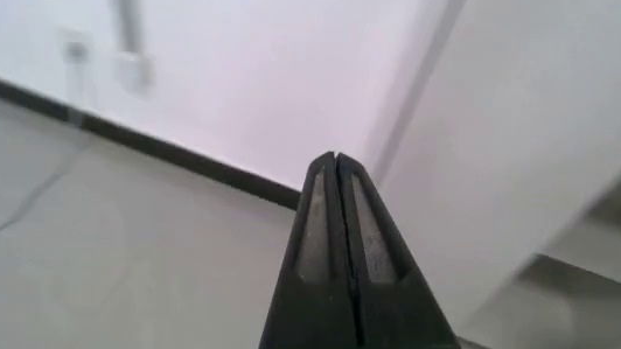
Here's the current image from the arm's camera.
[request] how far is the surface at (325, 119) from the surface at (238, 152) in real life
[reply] about 11.0 inches
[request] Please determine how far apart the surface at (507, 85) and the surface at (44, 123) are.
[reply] about 50.1 inches
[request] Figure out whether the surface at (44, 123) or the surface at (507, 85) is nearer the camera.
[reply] the surface at (507, 85)
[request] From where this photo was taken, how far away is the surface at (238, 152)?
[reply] about 41.4 inches
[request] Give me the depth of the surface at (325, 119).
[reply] about 36.2 inches
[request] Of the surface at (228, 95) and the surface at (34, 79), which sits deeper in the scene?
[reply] the surface at (34, 79)
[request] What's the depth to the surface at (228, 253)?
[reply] about 38.6 inches
